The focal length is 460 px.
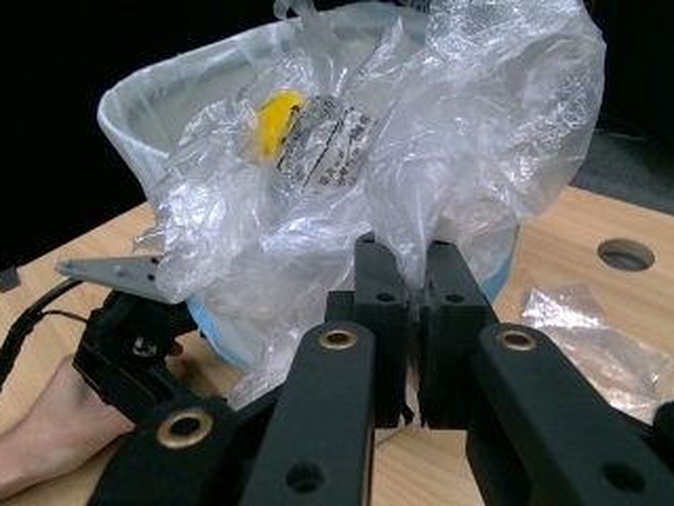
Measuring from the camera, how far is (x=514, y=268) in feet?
1.426

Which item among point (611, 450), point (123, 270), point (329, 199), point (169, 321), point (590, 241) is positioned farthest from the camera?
point (590, 241)

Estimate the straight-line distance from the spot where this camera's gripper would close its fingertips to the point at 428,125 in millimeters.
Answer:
39

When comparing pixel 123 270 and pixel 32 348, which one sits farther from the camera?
pixel 32 348

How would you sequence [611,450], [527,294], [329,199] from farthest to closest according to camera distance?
[527,294], [329,199], [611,450]

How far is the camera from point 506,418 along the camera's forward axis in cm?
6.1

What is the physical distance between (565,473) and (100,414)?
13.69 inches

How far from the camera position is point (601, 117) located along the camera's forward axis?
1.798m

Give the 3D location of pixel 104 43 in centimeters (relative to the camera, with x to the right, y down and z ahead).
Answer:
(-55.5, -50.1, 112.0)

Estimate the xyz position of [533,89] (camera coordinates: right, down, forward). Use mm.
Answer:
(51, -42, 116)

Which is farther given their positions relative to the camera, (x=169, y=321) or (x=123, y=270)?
(x=169, y=321)

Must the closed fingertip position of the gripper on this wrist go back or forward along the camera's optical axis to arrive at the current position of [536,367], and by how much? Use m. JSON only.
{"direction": "back", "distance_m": 0.048}

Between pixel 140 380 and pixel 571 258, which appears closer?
pixel 140 380

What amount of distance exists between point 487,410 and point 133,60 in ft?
4.357

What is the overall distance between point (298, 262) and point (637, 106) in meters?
1.811

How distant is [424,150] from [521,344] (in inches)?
2.11

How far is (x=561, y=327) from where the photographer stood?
0.372 metres

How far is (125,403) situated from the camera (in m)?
0.309

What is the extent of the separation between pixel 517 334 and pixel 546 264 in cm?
39.9

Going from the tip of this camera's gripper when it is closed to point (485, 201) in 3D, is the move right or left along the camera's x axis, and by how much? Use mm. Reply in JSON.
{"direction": "right", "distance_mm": 20}

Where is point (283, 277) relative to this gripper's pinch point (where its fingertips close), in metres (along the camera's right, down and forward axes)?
(-0.030, 0.000, 0.012)

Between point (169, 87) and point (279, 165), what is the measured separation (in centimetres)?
17.8

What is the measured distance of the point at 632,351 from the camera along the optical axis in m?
0.343

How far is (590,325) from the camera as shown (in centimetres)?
36.9

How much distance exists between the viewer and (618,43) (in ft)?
4.862

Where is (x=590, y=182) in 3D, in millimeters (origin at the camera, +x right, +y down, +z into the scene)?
(886, -246, 1543)

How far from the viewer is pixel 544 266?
1.416 ft
